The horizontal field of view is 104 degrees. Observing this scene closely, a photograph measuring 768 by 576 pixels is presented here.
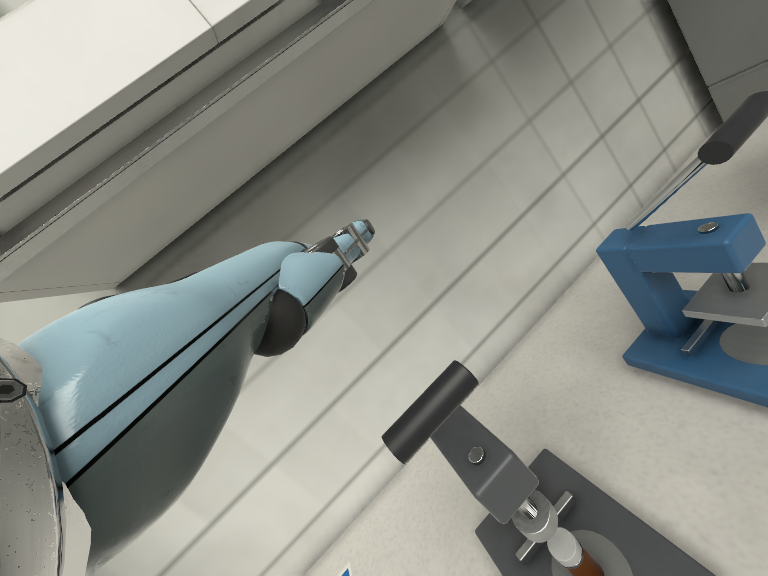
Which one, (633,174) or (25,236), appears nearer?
(25,236)

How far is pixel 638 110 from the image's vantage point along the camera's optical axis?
0.760 m

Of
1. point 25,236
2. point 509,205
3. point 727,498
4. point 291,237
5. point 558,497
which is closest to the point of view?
point 25,236

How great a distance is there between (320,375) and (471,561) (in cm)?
37.2

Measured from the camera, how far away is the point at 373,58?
501 mm

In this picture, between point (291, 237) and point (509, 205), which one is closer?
point (291, 237)

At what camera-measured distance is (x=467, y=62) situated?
632mm

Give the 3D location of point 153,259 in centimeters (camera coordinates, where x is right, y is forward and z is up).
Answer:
(-39.3, 51.2, 4.9)

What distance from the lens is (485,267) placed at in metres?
0.677

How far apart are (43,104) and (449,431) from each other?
42.7cm

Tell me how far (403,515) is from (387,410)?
0.607ft

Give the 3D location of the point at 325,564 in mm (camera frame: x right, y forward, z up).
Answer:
(-117, 600, -553)

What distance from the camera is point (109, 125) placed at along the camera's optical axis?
9.20 inches

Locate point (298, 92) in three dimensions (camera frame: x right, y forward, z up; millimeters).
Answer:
(-117, 410, 267)

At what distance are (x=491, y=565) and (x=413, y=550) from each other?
145 millimetres

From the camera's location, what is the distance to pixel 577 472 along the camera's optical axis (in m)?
0.399

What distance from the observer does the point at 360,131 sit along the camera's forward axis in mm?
584

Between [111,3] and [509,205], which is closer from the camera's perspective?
[111,3]

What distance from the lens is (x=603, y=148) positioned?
73.9cm

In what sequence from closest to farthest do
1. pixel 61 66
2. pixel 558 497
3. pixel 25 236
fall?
pixel 61 66
pixel 25 236
pixel 558 497

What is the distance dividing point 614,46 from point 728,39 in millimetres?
231

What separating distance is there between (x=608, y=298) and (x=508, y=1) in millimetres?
671

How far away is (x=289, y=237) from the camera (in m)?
0.564
